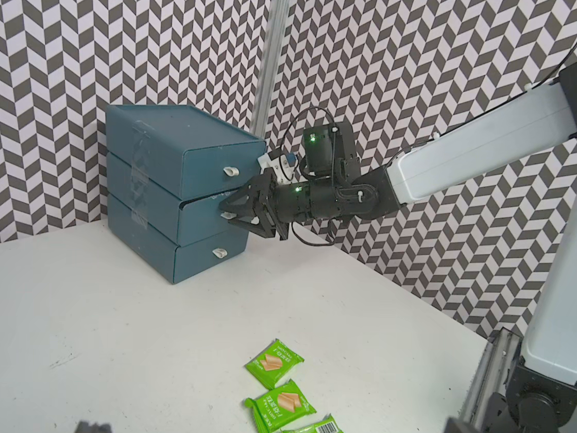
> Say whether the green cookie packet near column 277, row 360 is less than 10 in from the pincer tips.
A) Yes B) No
B
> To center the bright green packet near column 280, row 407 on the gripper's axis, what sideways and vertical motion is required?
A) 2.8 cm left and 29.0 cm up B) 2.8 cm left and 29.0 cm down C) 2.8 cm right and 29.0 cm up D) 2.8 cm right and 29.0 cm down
D
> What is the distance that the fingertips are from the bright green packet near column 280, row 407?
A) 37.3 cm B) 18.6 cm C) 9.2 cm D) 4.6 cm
A
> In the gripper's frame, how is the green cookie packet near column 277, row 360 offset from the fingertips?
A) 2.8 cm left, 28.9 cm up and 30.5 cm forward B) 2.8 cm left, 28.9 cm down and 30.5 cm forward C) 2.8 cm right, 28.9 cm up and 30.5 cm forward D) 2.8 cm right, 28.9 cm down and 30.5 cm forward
D
